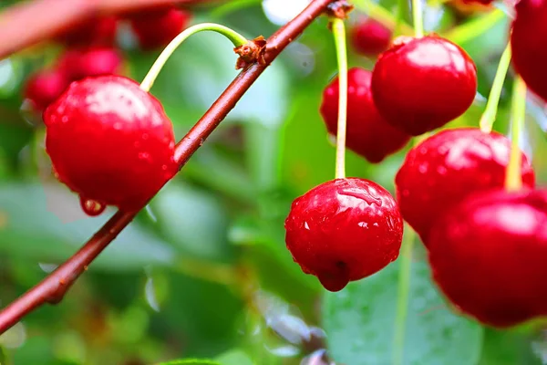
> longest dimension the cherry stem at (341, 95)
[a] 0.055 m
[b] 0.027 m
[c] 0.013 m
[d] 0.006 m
b
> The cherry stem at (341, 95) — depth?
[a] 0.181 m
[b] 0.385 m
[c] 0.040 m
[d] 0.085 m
a
